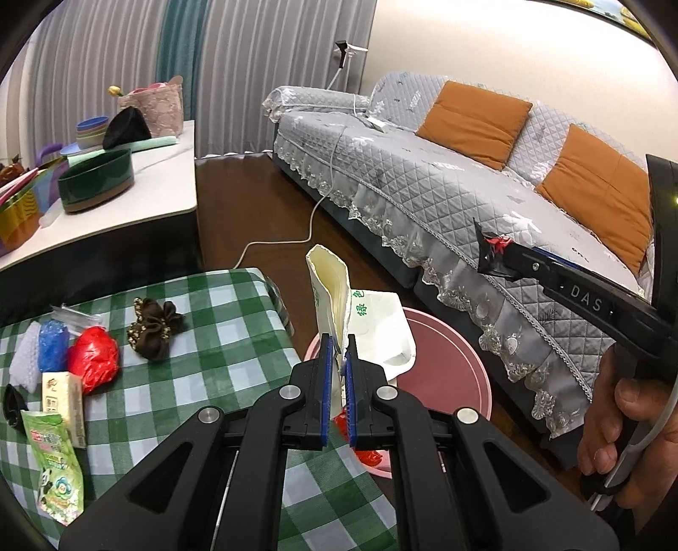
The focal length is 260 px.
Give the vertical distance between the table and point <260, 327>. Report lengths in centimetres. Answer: Its height is 0.0 cm.
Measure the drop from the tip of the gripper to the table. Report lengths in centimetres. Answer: The tips are 12.1 cm up.
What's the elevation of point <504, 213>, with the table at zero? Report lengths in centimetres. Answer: Its height is 9.8 cm.
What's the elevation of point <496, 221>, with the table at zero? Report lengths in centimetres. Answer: Its height is 7.6 cm.
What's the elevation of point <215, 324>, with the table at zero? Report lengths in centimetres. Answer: It's 0.0 cm up.
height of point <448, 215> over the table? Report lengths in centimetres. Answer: Its height is 2.3 cm.
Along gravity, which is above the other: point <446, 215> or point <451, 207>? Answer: Point <451, 207> is higher.
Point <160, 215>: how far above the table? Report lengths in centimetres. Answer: It's 9.4 cm up.
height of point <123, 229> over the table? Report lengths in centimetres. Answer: It's 9.0 cm up.
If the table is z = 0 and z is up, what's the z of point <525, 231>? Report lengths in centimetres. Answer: It's 9.3 cm up.
